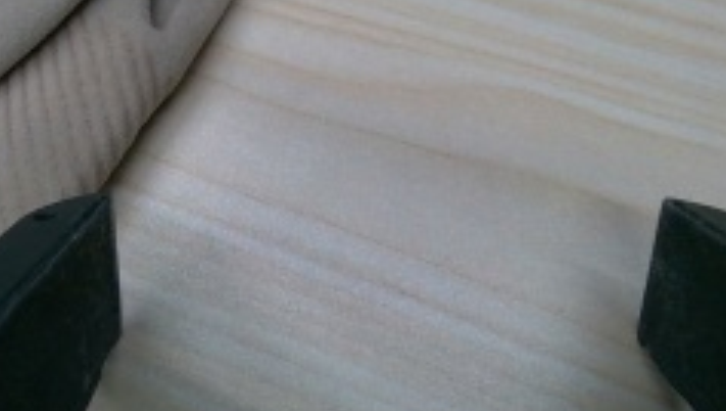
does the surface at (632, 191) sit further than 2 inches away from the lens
Yes.

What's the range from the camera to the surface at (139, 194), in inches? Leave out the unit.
4.6

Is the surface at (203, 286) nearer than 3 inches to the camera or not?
No.

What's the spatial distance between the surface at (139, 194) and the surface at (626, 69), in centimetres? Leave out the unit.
9.5

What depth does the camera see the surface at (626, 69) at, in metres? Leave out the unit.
0.131

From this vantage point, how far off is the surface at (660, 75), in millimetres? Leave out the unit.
131

